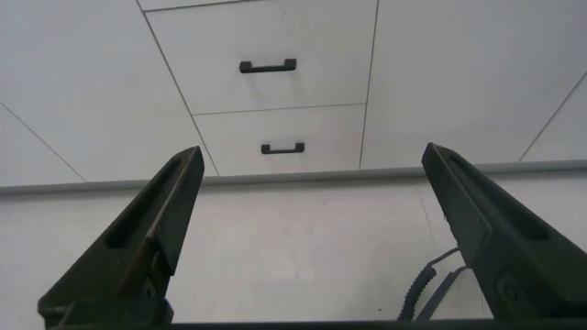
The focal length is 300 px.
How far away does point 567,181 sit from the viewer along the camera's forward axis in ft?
2.784

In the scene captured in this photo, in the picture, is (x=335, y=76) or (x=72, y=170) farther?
(x=72, y=170)

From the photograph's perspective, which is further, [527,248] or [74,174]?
[74,174]

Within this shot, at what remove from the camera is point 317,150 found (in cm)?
75.2

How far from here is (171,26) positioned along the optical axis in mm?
513

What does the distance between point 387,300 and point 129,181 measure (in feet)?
2.618

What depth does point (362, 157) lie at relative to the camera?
772mm

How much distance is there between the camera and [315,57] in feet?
1.820

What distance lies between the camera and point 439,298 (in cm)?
68.5

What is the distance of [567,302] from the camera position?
0.202ft

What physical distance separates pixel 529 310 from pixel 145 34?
2.017ft

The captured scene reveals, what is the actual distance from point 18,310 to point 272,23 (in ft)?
3.058

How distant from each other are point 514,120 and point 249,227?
70.7cm

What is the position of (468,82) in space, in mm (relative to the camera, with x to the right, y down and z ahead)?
(351, -170, 595)

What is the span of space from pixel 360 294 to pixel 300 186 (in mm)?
346

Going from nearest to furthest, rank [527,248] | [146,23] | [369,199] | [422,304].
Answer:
[527,248]
[146,23]
[422,304]
[369,199]

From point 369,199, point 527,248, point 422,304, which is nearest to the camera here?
point 527,248

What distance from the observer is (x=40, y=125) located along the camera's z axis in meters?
0.691

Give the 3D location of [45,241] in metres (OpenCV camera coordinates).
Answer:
(-0.720, 0.218, 0.863)

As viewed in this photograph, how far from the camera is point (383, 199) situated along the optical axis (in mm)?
863

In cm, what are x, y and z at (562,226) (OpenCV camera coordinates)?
(70.1, 15.6, 76.5)

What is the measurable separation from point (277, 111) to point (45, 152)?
2.021 feet

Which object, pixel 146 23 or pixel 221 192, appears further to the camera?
pixel 221 192
